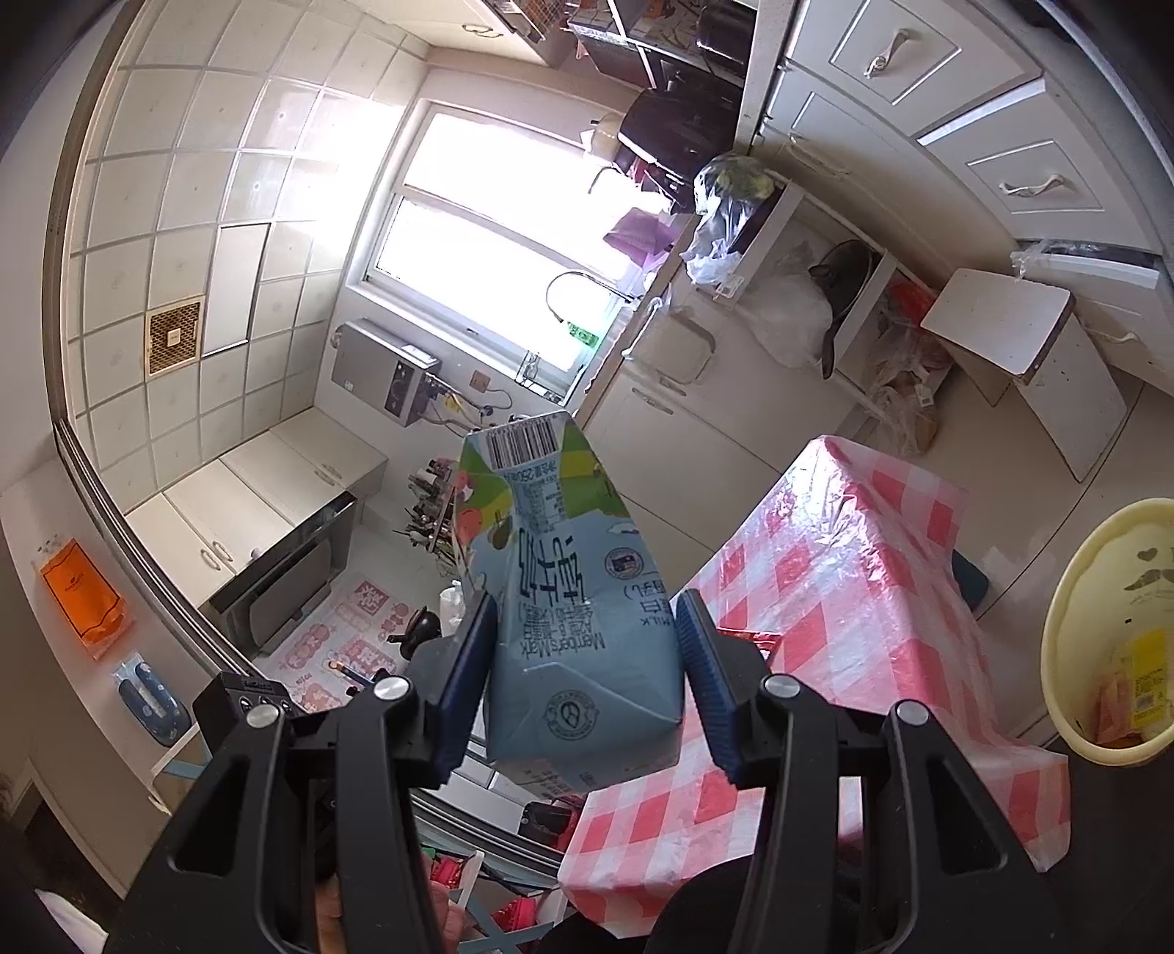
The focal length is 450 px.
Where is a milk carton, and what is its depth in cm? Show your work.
Location: (566, 595)
Edge pixels: (499, 612), (665, 590)
Apparent size = √((665 - 499)² + (612 - 590)²) = 167 px
Actual size ≈ 4.2 cm
Distance = focal length × actual size / apparent size = 450 × 4.2 / 167 = 11.3 cm
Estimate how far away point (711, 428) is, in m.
1.31
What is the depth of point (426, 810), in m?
0.68
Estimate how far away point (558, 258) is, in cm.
174.3
